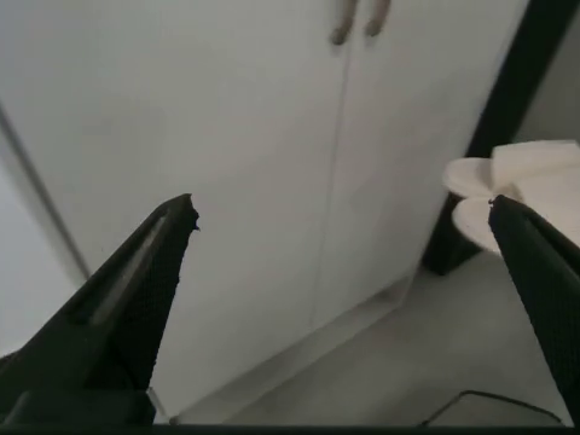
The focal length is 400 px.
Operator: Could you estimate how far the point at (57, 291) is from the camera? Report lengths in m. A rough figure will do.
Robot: 0.66 m
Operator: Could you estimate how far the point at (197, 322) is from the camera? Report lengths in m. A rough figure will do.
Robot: 0.46 m
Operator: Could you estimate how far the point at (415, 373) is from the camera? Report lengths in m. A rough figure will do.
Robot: 0.81 m
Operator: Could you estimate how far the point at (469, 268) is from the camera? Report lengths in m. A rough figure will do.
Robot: 0.99 m
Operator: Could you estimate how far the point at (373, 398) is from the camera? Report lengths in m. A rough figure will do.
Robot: 0.77 m
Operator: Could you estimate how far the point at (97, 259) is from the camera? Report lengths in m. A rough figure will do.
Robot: 0.31 m
